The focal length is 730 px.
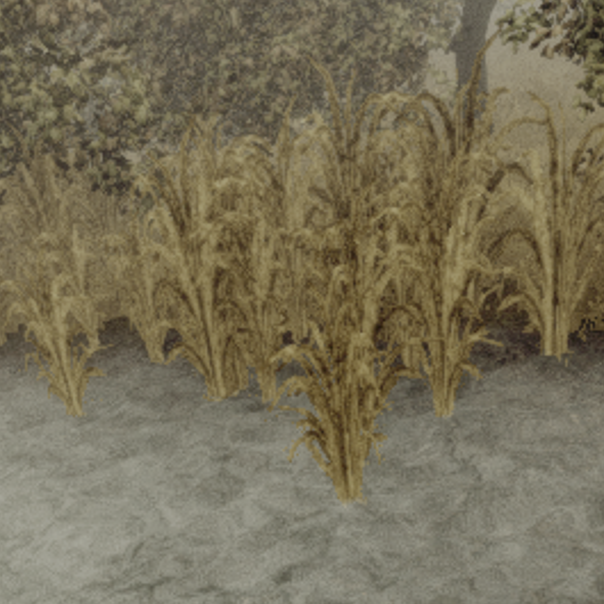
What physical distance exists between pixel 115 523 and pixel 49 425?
169 cm

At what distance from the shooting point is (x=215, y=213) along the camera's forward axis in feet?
17.8

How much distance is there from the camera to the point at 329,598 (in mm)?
3530

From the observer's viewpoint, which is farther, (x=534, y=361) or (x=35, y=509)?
(x=534, y=361)

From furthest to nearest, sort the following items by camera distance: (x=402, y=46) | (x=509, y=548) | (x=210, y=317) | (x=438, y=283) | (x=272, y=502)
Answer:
(x=402, y=46) > (x=210, y=317) > (x=438, y=283) > (x=272, y=502) > (x=509, y=548)

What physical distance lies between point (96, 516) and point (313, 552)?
4.75 feet

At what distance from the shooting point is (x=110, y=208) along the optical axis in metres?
8.81

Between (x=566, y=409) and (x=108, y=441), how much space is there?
309cm

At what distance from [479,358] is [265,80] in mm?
5308

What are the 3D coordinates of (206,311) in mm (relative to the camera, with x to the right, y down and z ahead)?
(-724, 89, 5465)

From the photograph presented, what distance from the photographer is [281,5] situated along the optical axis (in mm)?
10181

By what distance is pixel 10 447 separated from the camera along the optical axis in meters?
5.37

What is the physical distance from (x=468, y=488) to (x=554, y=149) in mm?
2241

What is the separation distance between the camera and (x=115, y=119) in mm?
8267

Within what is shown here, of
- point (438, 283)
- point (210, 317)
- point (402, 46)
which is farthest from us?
point (402, 46)

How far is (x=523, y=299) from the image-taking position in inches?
217

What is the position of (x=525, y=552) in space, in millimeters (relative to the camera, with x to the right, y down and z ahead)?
(1073, 1259, 3755)

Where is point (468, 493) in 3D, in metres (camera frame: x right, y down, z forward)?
(0.90, 1.10, 4.25)

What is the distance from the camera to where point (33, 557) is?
4.02 meters

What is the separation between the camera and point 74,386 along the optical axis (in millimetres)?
5582

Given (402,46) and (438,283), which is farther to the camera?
(402,46)

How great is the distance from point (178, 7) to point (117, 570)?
24.3 feet

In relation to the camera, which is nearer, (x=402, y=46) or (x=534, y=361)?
(x=534, y=361)
